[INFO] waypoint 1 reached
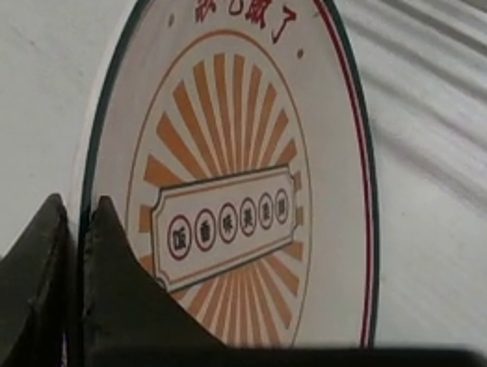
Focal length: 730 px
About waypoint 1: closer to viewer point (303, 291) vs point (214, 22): Point (214, 22)
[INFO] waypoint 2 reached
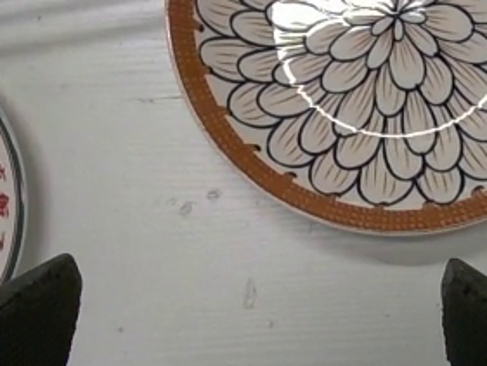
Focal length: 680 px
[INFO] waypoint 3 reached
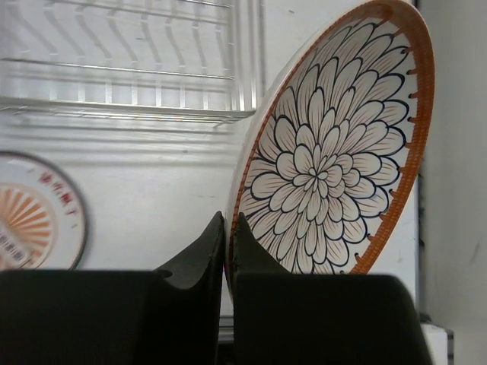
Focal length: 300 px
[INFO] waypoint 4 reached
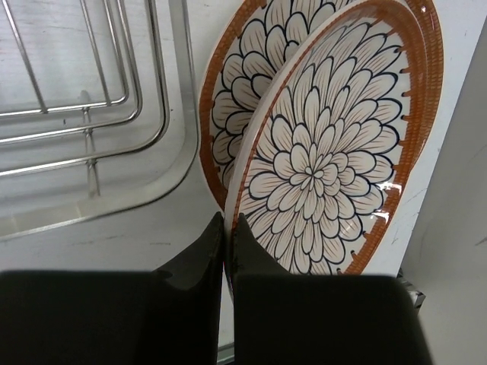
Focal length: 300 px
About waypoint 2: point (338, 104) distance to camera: 32.2 cm
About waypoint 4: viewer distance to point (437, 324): 43.2 cm
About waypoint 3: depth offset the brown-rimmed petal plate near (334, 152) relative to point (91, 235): -14.5 cm
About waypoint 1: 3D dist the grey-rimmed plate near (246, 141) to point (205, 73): 2.7 cm
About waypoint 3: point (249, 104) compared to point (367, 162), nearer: Point (367, 162)
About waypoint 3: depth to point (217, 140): 41.8 cm
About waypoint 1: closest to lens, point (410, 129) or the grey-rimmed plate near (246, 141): The grey-rimmed plate near (246, 141)
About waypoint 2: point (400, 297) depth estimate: 31.4 cm
